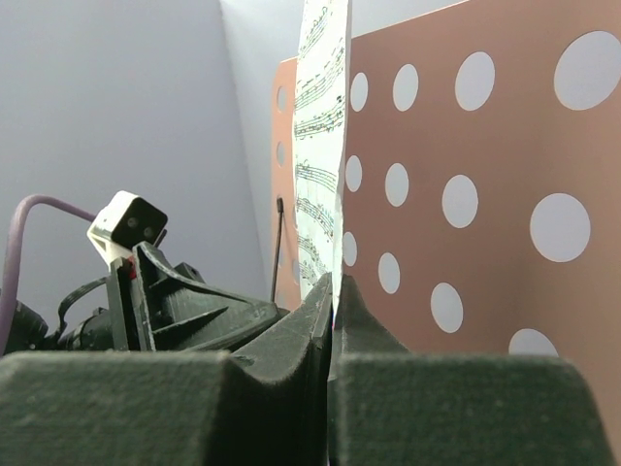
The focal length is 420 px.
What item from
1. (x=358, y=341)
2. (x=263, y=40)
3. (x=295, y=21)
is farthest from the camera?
(x=263, y=40)

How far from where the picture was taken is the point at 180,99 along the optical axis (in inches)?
27.22

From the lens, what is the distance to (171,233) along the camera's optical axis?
71.3 centimetres

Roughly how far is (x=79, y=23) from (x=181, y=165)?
232mm

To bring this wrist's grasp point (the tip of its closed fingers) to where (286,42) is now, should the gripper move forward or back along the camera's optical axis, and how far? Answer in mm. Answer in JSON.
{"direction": "forward", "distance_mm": 445}

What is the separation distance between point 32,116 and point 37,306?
0.25 meters

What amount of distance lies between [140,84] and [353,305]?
65.6 centimetres

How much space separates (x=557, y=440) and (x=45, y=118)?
70.3 cm

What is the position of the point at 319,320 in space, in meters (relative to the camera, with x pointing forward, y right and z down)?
(0.099, 0.002, 0.021)

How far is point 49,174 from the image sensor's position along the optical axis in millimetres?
607

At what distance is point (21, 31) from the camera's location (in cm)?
57.9

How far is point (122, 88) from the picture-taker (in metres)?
0.65

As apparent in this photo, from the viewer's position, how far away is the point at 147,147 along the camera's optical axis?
67.4 centimetres

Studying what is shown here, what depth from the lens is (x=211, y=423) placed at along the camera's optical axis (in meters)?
0.03

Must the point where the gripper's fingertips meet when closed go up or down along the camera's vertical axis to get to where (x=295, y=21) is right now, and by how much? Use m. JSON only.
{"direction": "up", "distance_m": 0.302}

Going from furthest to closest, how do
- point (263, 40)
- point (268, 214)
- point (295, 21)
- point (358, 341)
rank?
point (268, 214)
point (263, 40)
point (295, 21)
point (358, 341)

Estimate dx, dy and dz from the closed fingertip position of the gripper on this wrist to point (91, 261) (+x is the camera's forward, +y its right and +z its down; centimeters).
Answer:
(48.5, -32.0, 2.3)

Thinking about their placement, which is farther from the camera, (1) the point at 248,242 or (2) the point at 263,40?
(1) the point at 248,242

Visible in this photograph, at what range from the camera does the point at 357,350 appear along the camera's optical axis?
80 mm

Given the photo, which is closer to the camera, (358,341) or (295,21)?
(358,341)

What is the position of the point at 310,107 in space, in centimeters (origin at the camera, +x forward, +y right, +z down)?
(14.1, 0.0, -4.2)

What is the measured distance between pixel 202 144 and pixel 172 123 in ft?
0.18

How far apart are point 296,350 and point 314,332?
0.44 inches

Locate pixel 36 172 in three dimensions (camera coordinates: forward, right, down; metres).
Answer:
(0.598, -0.364, -0.081)

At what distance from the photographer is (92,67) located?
0.62 meters

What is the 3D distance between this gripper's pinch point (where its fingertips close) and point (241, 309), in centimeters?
15.1
